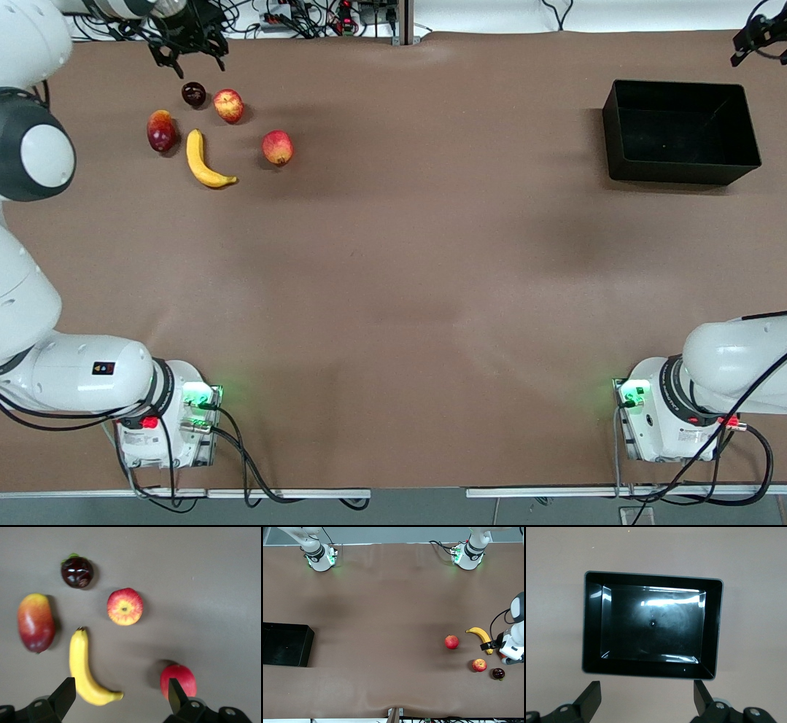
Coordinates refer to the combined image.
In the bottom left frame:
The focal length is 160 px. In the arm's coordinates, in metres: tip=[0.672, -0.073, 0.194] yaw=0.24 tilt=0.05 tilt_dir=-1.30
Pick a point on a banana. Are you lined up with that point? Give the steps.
Banana: pixel (85, 670)
Where the gripper would land: (127, 642)
Gap right in the image ≈ -0.092 m
Gap up in the image ≈ -0.055 m
Image right, in the arm's axes = (cos(yaw), sin(yaw)) = (cos(0.24), sin(0.24)) = (0.971, 0.238)
Image up, in the arm's axes = (-sin(yaw), cos(yaw)) = (-0.238, 0.971)
Move = gap right · image right + gap up · image up = -0.092 · (0.971, 0.238) + (-0.055) · (-0.238, 0.971) = (-0.076, -0.075) m
Goal = tip + move = (0.672, -0.073) + (-0.076, -0.075) = (0.596, -0.148) m
Distance to move = √((-0.076)² + (-0.075)²) = 0.107 m
Lined up (within 0.02 m)? 0.107 ≥ 0.02, so no
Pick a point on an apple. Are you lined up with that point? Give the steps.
Apple: pixel (124, 606)
Where the gripper would land: (127, 642)
Gap right in the image ≈ -0.001 m
Gap up in the image ≈ 0.080 m
Image right, in the arm's axes = (cos(yaw), sin(yaw)) = (cos(0.24), sin(0.24)) = (0.971, 0.238)
Image up, in the arm's axes = (-sin(yaw), cos(yaw)) = (-0.238, 0.971)
Move = gap right · image right + gap up · image up = -0.001 · (0.971, 0.238) + 0.080 · (-0.238, 0.971) = (-0.020, 0.077) m
Goal = tip + move = (0.672, -0.073) + (-0.020, 0.077) = (0.652, 0.004) m
Distance to move = √((-0.020)² + 0.077²) = 0.080 m
Lined up (within 0.02 m)? 0.080 ≥ 0.02, so no
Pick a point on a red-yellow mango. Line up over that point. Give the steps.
Red-yellow mango: pixel (36, 623)
Where the gripper would land: (127, 642)
Gap right in the image ≈ -0.171 m
Gap up in the image ≈ 0.052 m
Image right, in the arm's axes = (cos(yaw), sin(yaw)) = (cos(0.24), sin(0.24)) = (0.971, 0.238)
Image up, in the arm's axes = (-sin(yaw), cos(yaw)) = (-0.238, 0.971)
Move = gap right · image right + gap up · image up = -0.171 · (0.971, 0.238) + 0.052 · (-0.238, 0.971) = (-0.178, 0.010) m
Goal = tip + move = (0.672, -0.073) + (-0.178, 0.010) = (0.494, -0.063) m
Distance to move = √((-0.178)² + 0.010²) = 0.178 m
Already lined up (within 0.02 m)? 0.178 ≥ 0.02, so no
